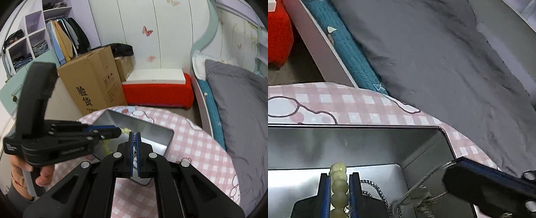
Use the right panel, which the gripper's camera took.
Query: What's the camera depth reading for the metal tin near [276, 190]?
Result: 0.147 meters
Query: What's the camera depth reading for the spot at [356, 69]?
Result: 0.752 meters
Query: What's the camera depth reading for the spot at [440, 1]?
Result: 1.279 meters
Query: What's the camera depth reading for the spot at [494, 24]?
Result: 1.527 meters
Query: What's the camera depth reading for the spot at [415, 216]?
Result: 0.197 meters
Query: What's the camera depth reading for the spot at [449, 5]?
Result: 1.340 meters
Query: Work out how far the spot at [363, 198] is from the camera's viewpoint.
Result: 0.094 meters
